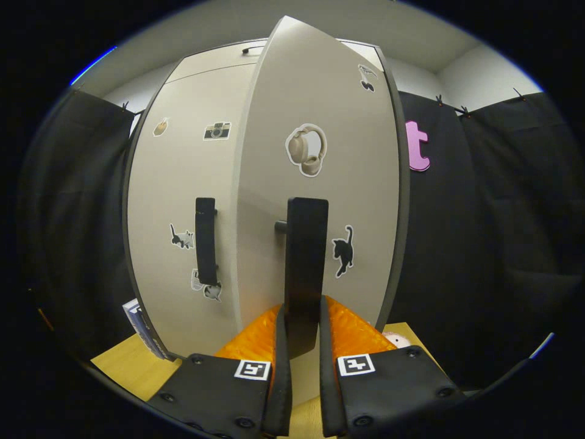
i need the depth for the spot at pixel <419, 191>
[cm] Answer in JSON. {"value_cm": 66.4}
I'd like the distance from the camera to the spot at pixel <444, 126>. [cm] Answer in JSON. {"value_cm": 63.2}
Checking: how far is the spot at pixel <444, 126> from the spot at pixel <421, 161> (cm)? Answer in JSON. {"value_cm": 32.0}
